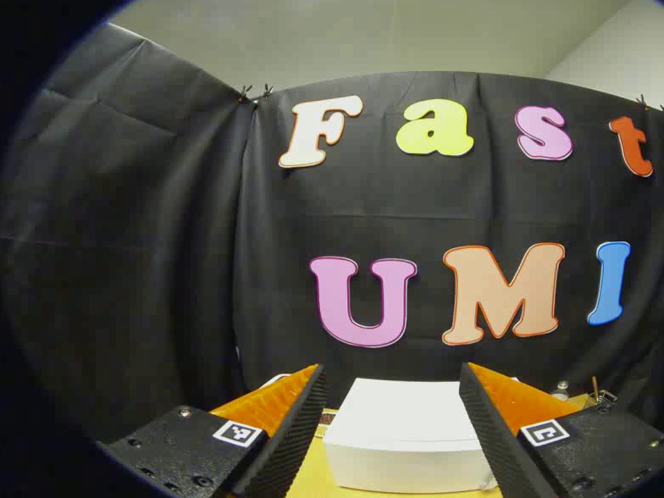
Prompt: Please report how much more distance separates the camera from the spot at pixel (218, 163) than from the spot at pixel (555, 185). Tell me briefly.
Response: Estimated 33.0 centimeters.

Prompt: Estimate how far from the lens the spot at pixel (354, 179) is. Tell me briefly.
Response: It's about 76.8 centimeters away.

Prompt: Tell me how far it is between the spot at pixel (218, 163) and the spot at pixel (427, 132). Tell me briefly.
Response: Best guess: 70.2 centimeters.

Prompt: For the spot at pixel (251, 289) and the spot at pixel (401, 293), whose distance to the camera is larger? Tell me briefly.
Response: Farther: the spot at pixel (251, 289)

